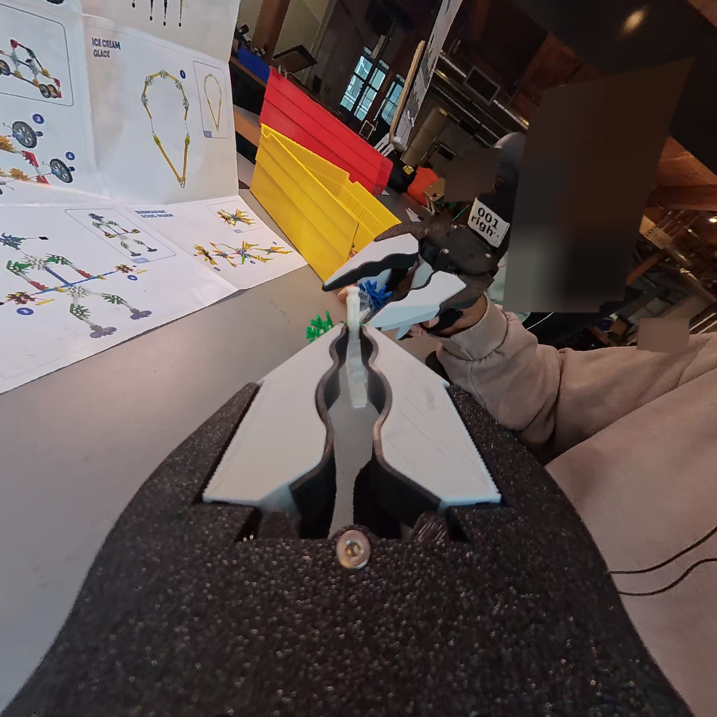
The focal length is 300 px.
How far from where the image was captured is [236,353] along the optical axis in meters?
0.253

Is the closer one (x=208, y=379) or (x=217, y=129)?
(x=208, y=379)

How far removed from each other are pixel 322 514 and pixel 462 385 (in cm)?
27.8

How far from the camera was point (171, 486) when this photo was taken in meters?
0.066

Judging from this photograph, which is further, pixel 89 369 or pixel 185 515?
pixel 89 369

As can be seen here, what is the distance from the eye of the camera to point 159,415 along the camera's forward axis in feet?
0.599

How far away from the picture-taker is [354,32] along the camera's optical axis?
4528 mm

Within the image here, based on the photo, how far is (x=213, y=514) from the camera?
2.40 inches

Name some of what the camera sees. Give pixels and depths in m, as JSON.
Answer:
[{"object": "white rod", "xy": [354, 372], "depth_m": 0.147}]

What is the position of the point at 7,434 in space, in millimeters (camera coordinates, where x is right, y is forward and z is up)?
(-162, 139, -35)

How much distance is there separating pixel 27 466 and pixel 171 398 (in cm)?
6.9

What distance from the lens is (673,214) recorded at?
4998 mm

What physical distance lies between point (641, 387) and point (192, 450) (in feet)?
1.409

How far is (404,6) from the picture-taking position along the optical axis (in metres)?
4.266

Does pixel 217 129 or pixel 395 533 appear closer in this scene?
pixel 395 533

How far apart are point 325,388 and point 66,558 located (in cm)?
13.3

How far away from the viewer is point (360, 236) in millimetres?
623

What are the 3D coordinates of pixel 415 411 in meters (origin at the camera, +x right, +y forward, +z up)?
(0.016, 0.086, -0.015)
